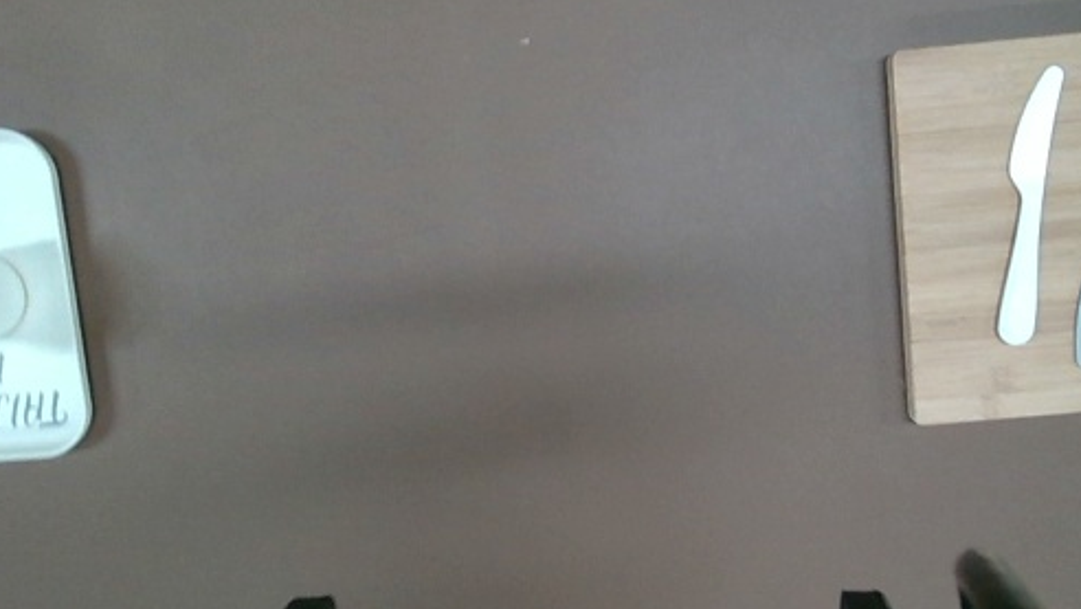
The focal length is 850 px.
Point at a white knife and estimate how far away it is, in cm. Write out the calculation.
Location: (1038, 122)
Opposite edges: (1010, 344), (1042, 73)
Span in pixels = sqrt((1042 - 1010)**2 + (344 - 73)**2) = 273 px
Actual span ~ 16.9 cm
Depth = focal length * actual span / span in pixels = 850 * 16.9 / 273 = 52.6 cm
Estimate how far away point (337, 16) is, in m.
0.546
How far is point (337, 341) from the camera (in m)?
0.570
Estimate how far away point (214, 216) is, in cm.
56.3
